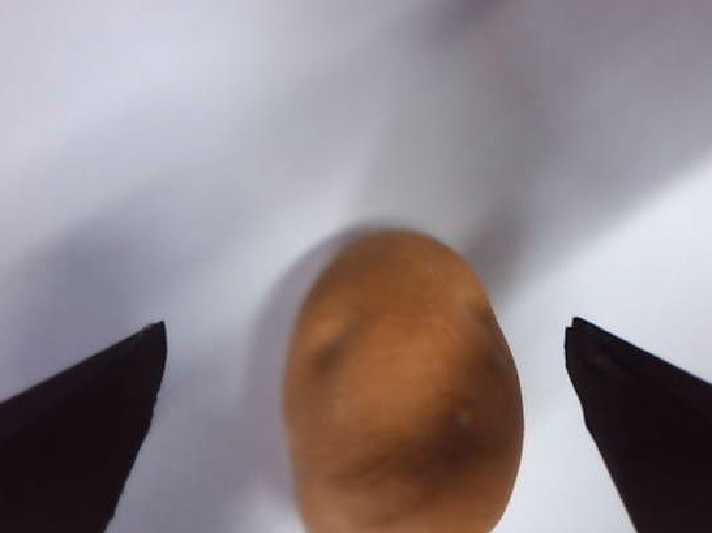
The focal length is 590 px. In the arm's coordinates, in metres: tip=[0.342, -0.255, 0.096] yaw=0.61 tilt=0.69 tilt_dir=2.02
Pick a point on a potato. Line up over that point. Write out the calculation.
Potato: at (400, 383)
Spot straight below the gripper: (356, 352)
Error right in the picture ≈ 0.011 m
Error up in the picture ≈ -0.008 m
Picture right, in the arm's axes = (cos(yaw), sin(yaw)) = (cos(0.61), sin(0.61)) = (0.820, 0.573)
Picture up, in the arm's axes = (-sin(yaw), cos(yaw)) = (-0.573, 0.820)
Move = error right × picture right + error up × picture up = 0.011 × (0.820, 0.573) + (-0.008) × (-0.573, 0.820) = (0.014, 0.000) m
Goal = tip + move = (0.342, -0.255) + (0.014, 0.000) = (0.356, -0.255) m
Distance to move = √(0.014² + 0.000²) = 0.014 m
Lined up already (within 0.02 m)? 0.014 < 0.02, so yes
